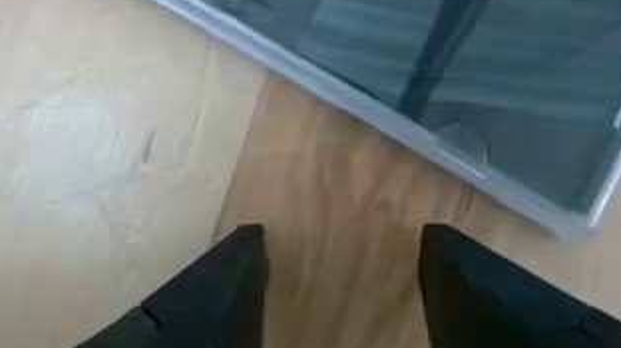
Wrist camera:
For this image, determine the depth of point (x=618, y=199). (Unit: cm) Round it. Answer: about 11 centimetres
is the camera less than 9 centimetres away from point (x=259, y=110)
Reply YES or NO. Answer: NO
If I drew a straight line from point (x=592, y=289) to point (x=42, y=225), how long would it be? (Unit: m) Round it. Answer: about 0.09 metres
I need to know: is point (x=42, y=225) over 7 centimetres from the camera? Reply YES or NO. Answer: YES
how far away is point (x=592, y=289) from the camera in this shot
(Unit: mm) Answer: about 114 millimetres
